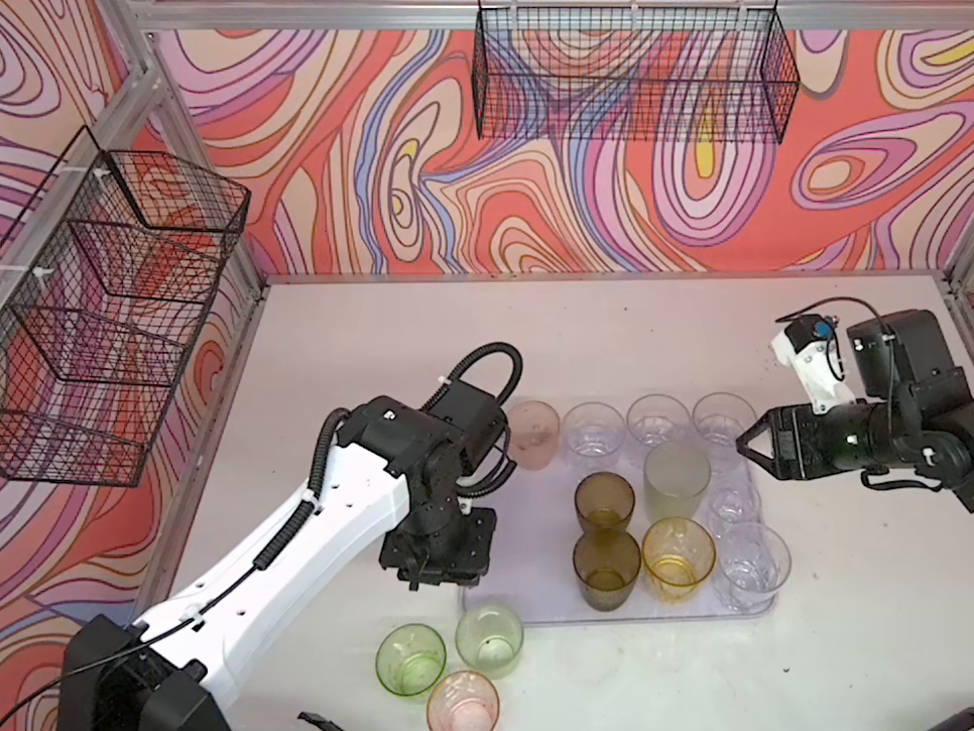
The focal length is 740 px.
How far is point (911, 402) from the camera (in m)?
0.556
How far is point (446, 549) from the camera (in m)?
0.669
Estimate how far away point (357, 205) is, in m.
1.164
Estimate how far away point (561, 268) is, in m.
1.272
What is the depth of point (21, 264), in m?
0.712
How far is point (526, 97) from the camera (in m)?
1.033
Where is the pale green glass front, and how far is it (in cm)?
(679, 474), 87.5 cm
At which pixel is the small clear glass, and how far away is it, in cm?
(734, 504), 93.1 cm
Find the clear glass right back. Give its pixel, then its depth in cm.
(716, 418), 98.6 cm
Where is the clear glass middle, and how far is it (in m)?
(593, 433), 0.993 m
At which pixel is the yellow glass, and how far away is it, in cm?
(679, 556), 90.6 cm
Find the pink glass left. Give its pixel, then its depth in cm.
(463, 711), 81.0 cm
